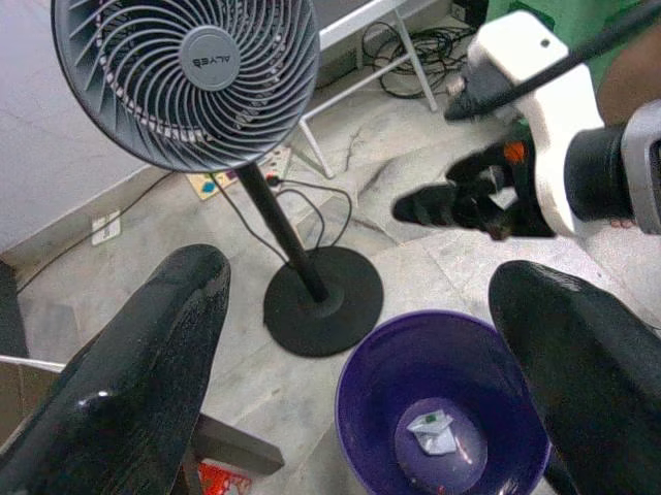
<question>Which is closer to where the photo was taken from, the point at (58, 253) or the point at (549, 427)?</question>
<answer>the point at (549, 427)</answer>
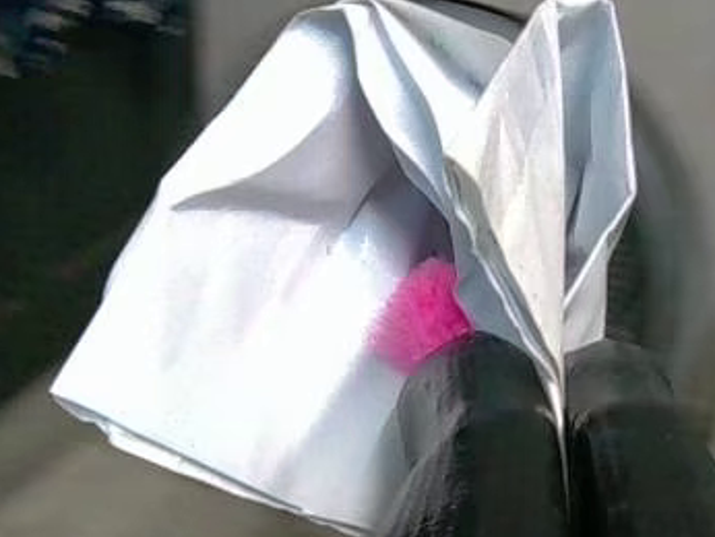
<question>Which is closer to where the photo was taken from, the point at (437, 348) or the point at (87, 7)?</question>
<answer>the point at (437, 348)</answer>
